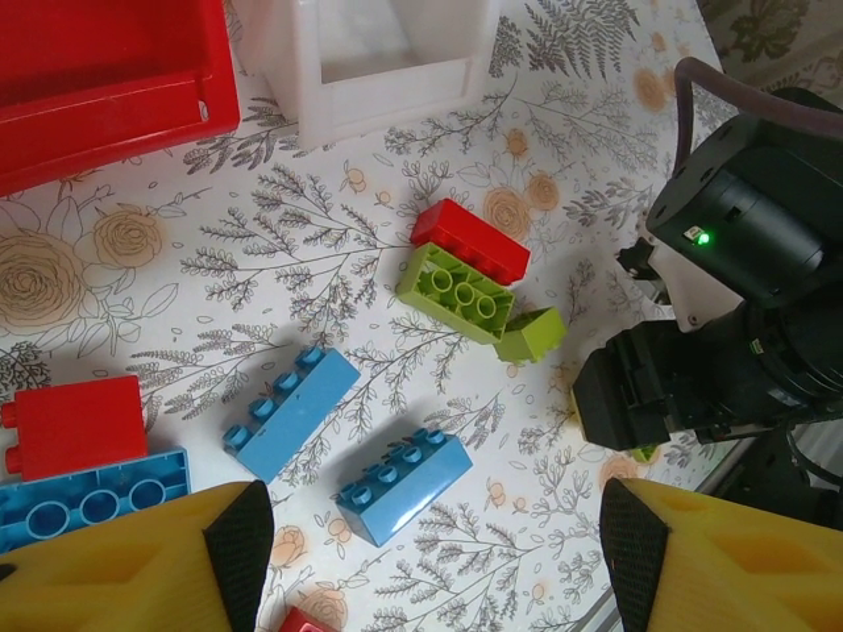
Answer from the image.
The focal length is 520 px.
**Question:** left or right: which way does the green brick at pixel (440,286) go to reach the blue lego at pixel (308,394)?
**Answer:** Left

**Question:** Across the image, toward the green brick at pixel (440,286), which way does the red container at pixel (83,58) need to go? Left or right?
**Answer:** Right

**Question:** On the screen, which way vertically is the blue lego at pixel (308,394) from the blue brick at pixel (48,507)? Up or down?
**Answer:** Up

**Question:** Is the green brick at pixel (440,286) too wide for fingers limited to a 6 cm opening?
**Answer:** No

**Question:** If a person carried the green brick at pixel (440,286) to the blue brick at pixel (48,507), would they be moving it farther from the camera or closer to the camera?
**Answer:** Closer

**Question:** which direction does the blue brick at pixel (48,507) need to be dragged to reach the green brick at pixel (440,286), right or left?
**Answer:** Right

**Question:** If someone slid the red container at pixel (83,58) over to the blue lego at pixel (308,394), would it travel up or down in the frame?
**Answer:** Down

